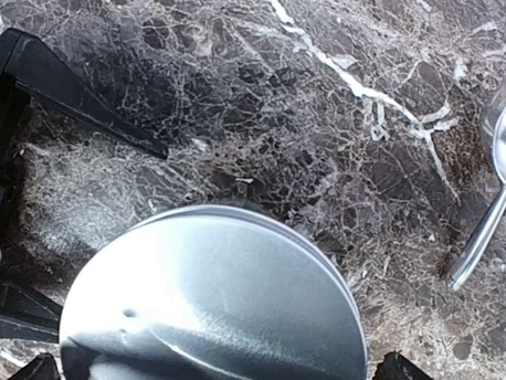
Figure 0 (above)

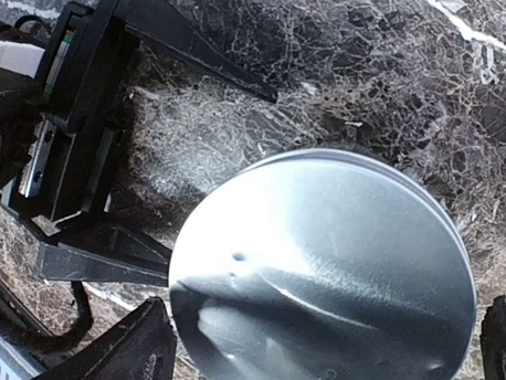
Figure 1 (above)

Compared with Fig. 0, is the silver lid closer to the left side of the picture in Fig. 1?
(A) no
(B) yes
A
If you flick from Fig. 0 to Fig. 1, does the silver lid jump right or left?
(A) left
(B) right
B
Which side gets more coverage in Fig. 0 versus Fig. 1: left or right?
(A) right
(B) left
A
